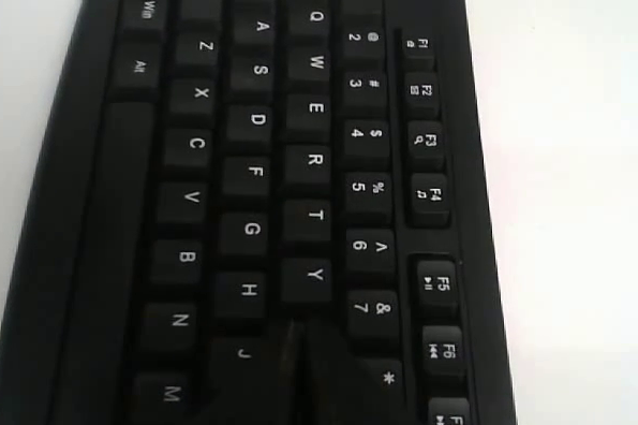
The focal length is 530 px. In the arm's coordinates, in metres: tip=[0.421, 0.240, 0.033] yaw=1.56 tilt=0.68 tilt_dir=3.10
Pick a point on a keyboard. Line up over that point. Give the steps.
Keyboard: at (257, 173)
Where the gripper would land: (295, 388)
Error right in the image ≈ -0.013 m
Error up in the image ≈ 0.064 m
Image right, in the arm's axes = (cos(yaw), sin(yaw)) = (cos(1.56), sin(1.56)) = (0.011, 1.000)
Image up, in the arm's axes = (-sin(yaw), cos(yaw)) = (-1.000, 0.011)
Move = error right * image right + error up * image up = -0.013 * (0.011, 1.000) + 0.064 * (-1.000, 0.011) = (-0.064, -0.012) m
Target = tip + move = (0.421, 0.240) + (-0.064, -0.012) = (0.357, 0.228) m
Distance to move = sqrt((-0.064)^2 + (-0.012)^2) = 0.065 m
Lined up before the move (within 0.02 m)? 0.065 >= 0.02, so no
